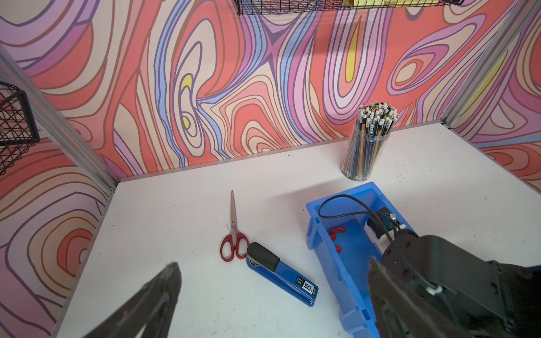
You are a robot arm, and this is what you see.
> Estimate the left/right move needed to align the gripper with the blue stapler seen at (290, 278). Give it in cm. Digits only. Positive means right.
3.4
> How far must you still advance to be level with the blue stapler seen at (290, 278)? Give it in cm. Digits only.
15.8
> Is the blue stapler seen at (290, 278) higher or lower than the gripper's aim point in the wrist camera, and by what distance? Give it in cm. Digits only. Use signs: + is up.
-23.7
